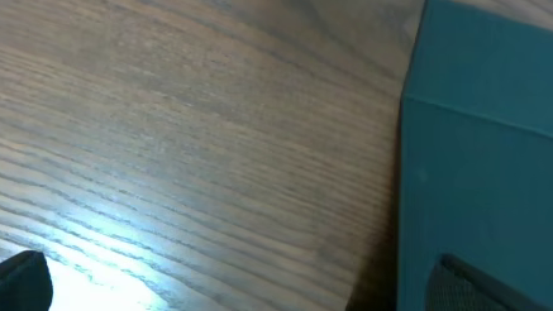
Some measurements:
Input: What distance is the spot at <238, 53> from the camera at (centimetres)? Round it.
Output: 29 centimetres
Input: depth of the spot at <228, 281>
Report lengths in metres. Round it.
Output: 0.30 metres
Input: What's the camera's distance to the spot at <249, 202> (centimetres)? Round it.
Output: 30 centimetres
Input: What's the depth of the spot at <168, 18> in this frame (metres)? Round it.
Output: 0.28 metres
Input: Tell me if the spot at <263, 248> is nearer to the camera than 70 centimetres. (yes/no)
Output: Yes
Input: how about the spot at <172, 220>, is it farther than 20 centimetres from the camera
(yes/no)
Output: Yes
